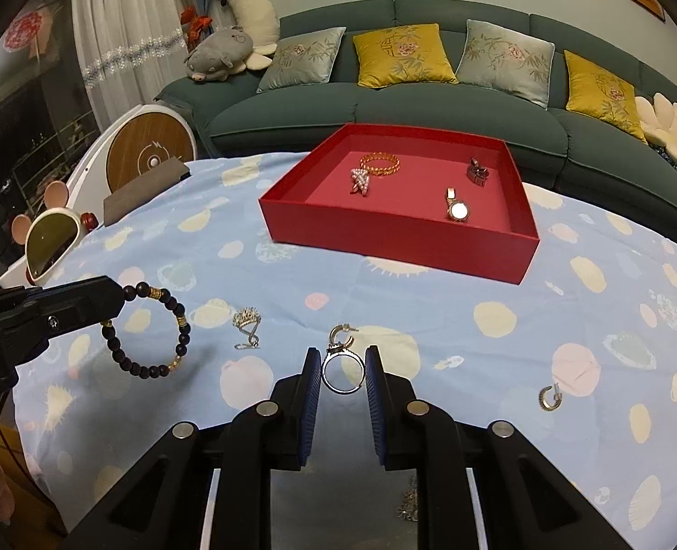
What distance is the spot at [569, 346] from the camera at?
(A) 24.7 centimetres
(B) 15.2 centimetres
(B) 15.2 centimetres
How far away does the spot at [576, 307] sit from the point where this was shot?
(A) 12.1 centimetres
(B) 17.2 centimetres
(B) 17.2 centimetres
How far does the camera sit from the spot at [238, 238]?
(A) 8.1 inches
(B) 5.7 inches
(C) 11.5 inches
(C) 11.5 inches
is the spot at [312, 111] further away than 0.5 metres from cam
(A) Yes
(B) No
(A) Yes
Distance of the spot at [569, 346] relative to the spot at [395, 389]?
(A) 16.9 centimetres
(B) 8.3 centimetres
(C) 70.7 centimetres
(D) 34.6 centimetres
(A) 16.9 centimetres
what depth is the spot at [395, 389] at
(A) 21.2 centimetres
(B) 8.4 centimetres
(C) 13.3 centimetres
(B) 8.4 centimetres
